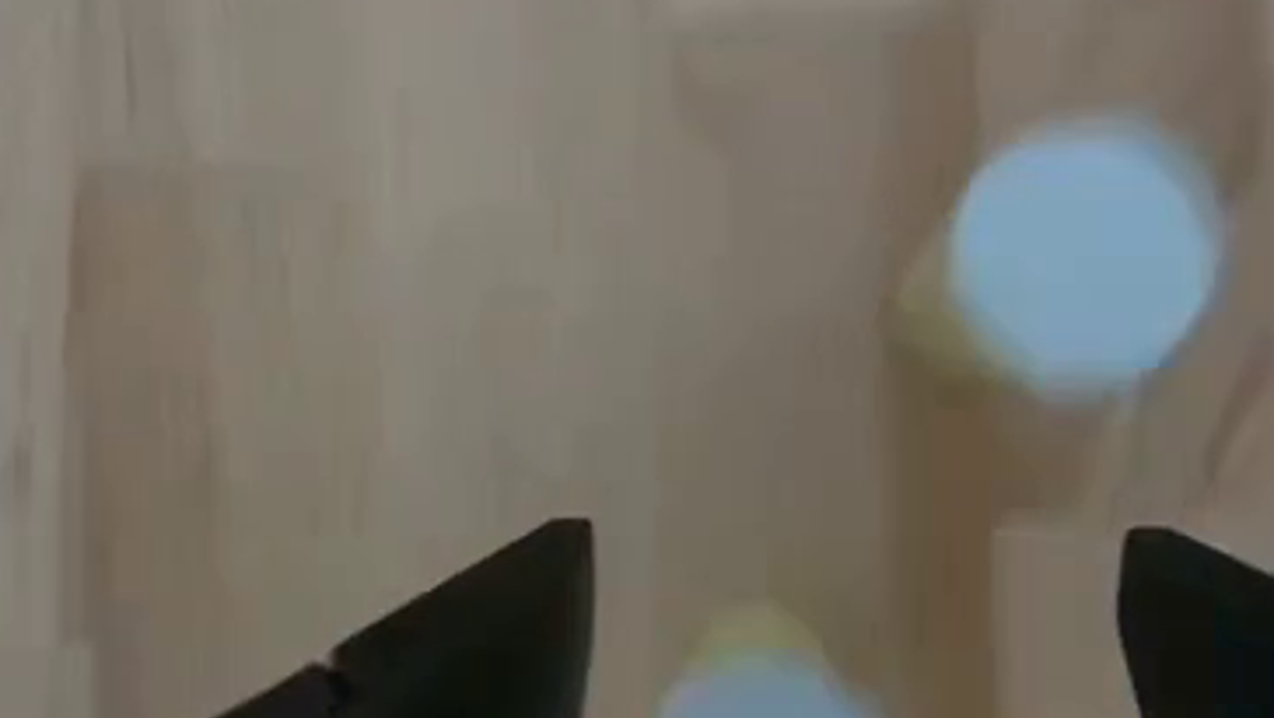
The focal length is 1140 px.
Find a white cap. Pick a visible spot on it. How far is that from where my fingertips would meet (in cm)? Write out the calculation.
Where the fingertips would meet: at (880, 592), depth ≈ 11.0 cm
White cap: at (1090, 229), depth ≈ 11.5 cm
Forward = object depth − fingertip depth = 11.5 − 11.0 = 0.5 cm
Right of the fingertips ≈ 2.2 cm
Down from the fingertips ≈ -3.6 cm
Total distance = √(forward² + right² + down²) = √(0.5² + 2.2² + (-3.6)²) = 4.2 cm
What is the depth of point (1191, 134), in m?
0.181
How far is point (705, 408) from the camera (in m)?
0.176
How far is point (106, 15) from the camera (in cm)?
17.3
